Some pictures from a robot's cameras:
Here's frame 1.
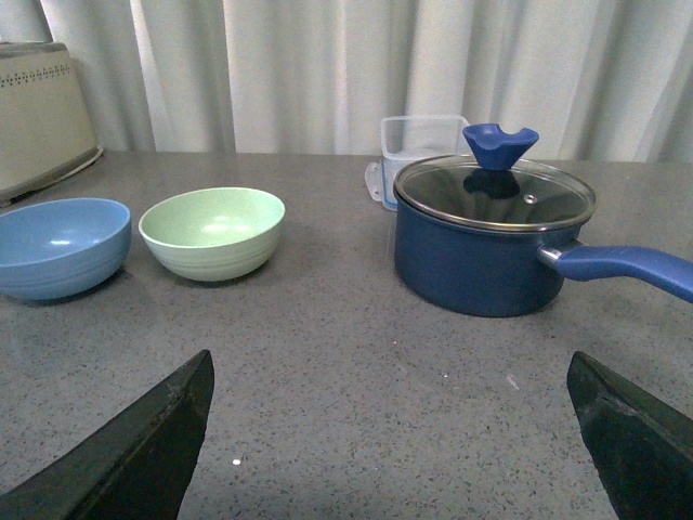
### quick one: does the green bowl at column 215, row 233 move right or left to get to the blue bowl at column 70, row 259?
Left

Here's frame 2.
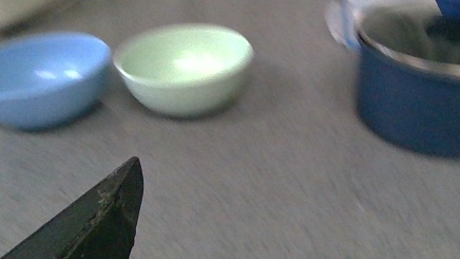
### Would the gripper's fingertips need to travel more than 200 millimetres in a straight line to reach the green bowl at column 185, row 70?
Yes

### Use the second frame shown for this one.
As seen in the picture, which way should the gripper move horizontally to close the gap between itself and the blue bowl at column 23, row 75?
Left

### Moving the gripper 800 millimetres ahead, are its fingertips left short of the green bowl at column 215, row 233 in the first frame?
No

